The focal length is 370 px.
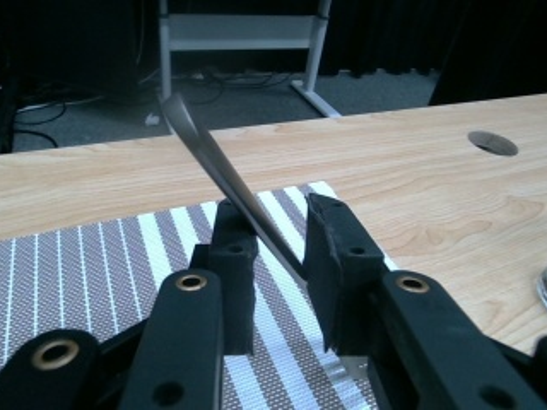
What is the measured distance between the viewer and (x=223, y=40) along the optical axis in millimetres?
1633

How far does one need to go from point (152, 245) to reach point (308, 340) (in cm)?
11.1

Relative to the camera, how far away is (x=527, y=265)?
0.27 m

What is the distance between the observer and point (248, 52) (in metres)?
2.01

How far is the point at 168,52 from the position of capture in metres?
1.51

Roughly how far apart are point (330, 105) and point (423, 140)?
5.192ft

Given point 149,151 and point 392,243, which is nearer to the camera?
point 392,243

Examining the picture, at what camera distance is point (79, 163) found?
28.4cm

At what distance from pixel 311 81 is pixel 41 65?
1.23m

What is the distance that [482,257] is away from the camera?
0.889 ft

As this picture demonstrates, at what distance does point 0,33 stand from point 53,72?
0.23 m

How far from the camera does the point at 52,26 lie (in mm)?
1322

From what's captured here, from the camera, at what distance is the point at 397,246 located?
0.872ft

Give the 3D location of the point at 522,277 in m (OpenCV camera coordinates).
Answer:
(0.166, 0.049, 0.261)

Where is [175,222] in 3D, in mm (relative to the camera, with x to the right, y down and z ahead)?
(-68, 12, 250)

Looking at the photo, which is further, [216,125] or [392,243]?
[216,125]

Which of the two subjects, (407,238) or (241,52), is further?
(241,52)

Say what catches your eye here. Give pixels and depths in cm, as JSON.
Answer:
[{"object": "striped placemat", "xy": [9, 282], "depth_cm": 19.5}]
